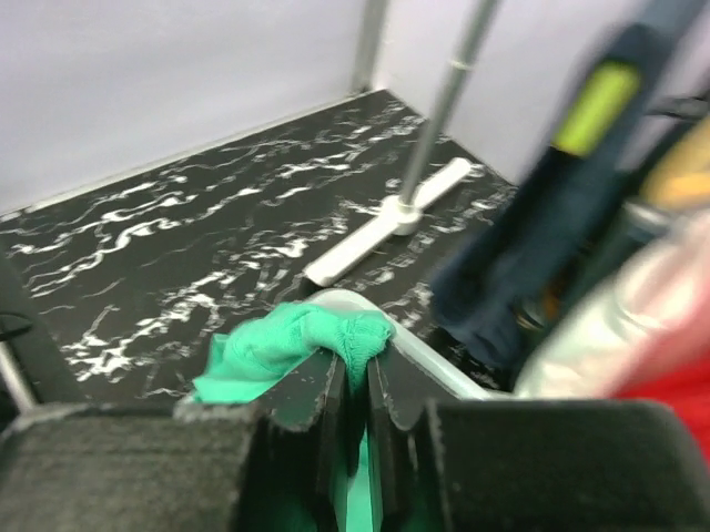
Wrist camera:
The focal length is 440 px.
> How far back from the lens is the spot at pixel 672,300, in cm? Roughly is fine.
Close to 28 cm.
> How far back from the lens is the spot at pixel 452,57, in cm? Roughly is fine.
Close to 74 cm.
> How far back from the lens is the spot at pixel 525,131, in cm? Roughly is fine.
Close to 71 cm.
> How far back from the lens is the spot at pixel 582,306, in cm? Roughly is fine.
Close to 32 cm.
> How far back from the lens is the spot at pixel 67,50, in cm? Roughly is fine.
Close to 52 cm.
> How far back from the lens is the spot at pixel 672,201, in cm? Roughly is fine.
Close to 19 cm.
